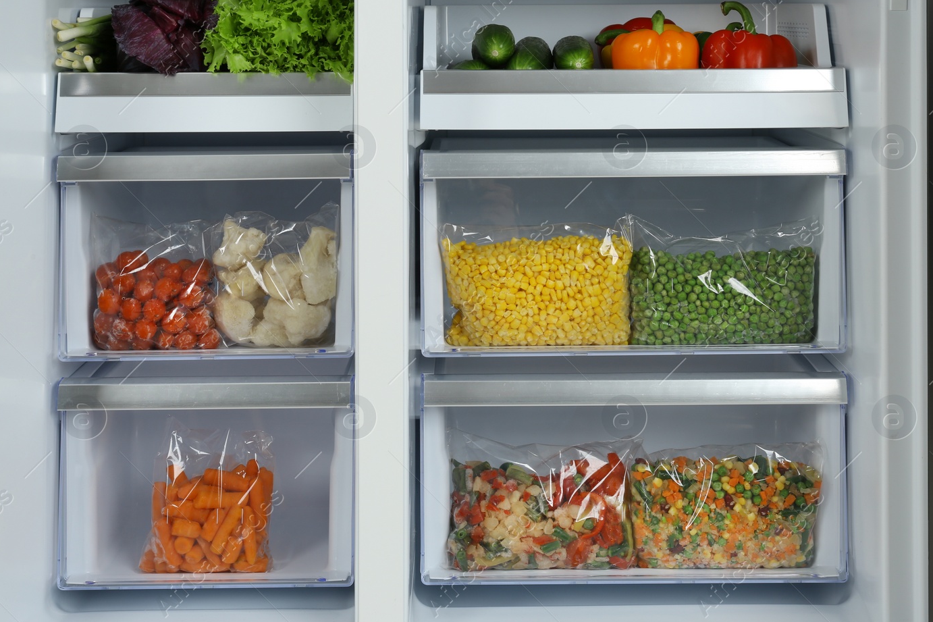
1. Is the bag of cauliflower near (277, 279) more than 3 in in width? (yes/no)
Yes
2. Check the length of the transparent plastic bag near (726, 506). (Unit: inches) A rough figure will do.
Around 7 in
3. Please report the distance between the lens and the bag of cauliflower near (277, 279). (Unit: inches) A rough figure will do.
Around 41 in
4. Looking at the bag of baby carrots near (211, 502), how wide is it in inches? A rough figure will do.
Around 5 in
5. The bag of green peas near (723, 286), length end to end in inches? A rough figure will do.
Around 7 in
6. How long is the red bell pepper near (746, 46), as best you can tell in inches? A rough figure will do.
Around 3 in
